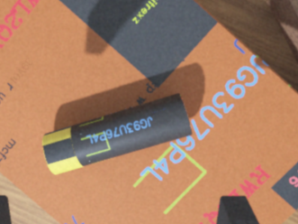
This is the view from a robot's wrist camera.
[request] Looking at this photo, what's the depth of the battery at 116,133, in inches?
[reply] 6.6 in.
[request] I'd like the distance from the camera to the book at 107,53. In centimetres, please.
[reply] 18.2 cm.
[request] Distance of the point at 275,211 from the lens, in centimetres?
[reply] 19.9 cm.
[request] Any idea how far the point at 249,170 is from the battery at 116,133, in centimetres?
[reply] 7.4 cm.
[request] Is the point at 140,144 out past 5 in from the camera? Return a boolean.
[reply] True
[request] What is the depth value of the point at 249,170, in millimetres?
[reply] 195 mm.
